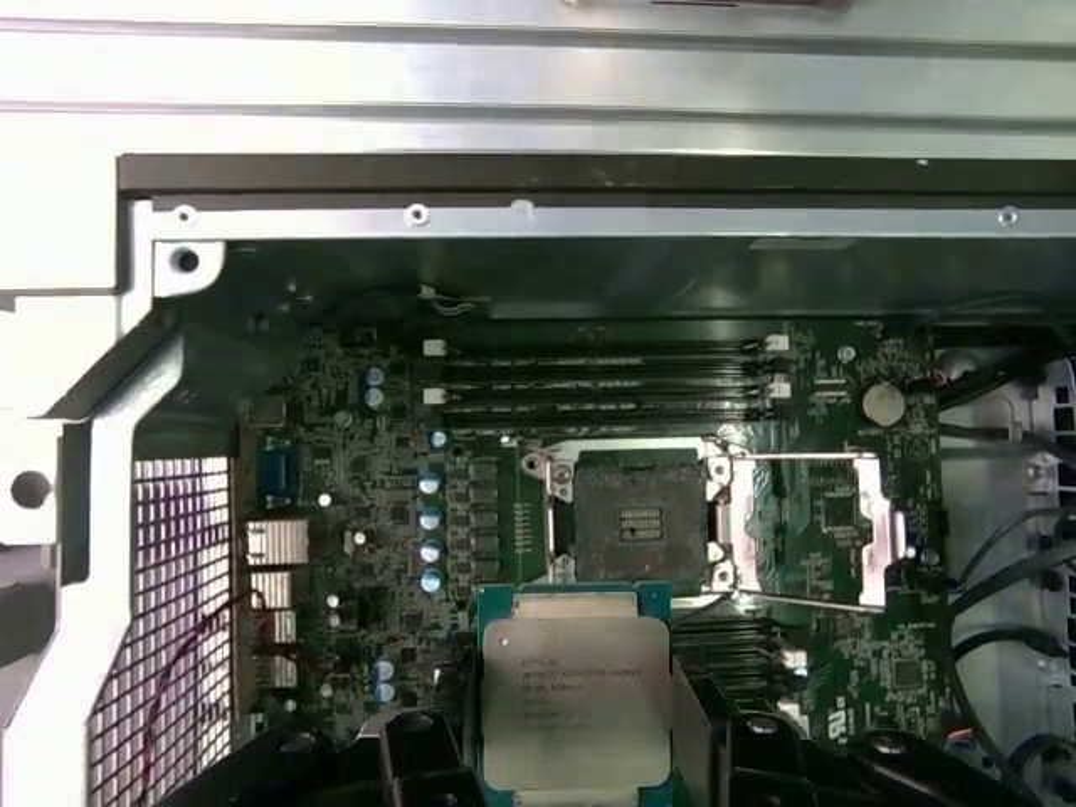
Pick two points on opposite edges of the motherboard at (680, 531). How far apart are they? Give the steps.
Actual size: about 30.3 cm
Edge pixels: (245, 530), (943, 533)
Size in the image = sqrt((943 - 245)^2 + (533 - 530)^2) = 698 px
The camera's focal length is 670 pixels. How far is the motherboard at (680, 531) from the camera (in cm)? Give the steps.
Depth = focal length * actual size / size in the image = 670 * 30.3 / 698 = 29.1 cm
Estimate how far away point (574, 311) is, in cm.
29.0
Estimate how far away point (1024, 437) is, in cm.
32.2
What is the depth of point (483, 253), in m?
0.167
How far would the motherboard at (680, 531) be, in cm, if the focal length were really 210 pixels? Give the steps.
Depth = focal length * actual size / size in the image = 210 * 30.3 / 698 = 9.1 cm
